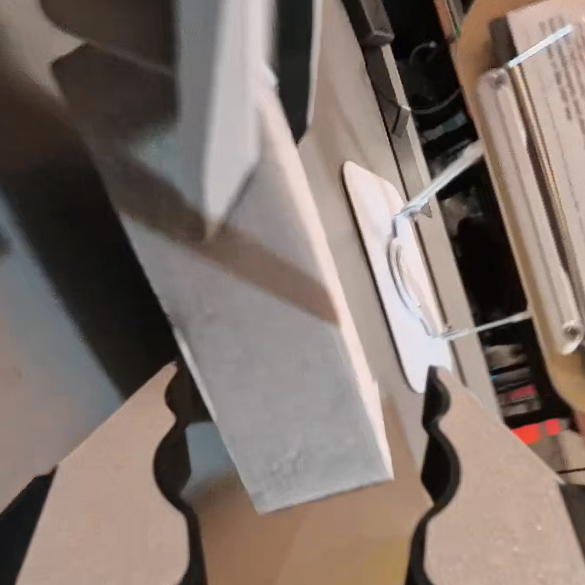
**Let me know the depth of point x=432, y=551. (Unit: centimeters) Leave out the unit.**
6.7

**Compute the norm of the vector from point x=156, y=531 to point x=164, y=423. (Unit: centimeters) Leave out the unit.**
3.0

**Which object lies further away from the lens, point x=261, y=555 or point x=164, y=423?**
point x=261, y=555

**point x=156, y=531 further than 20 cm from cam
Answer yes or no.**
No.

